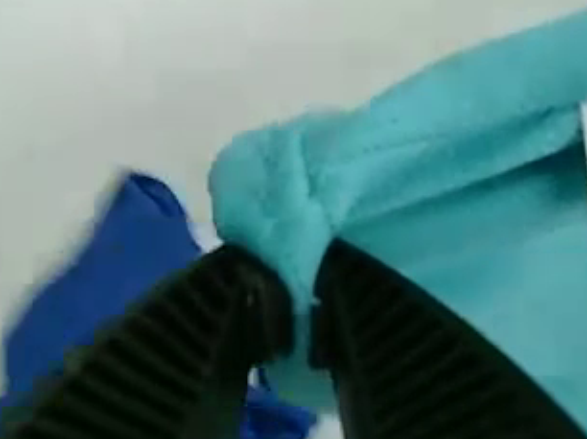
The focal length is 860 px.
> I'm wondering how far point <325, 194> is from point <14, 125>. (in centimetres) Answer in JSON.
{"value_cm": 28.2}
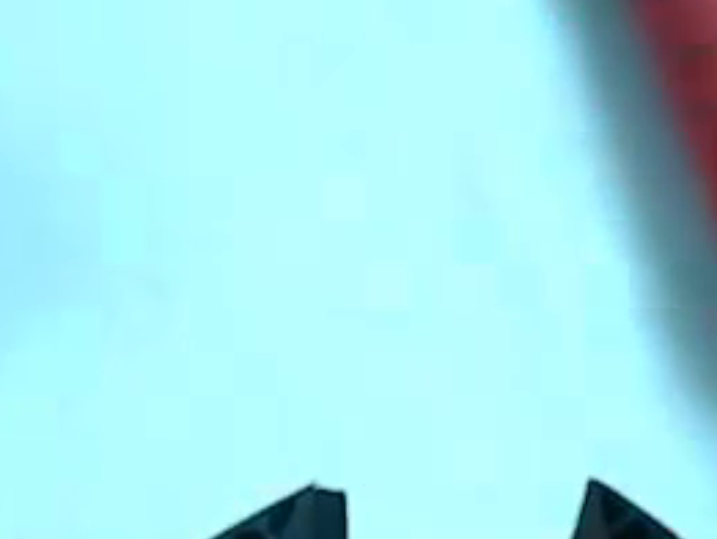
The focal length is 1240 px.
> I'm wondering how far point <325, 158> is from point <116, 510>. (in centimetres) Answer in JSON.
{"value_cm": 7.8}
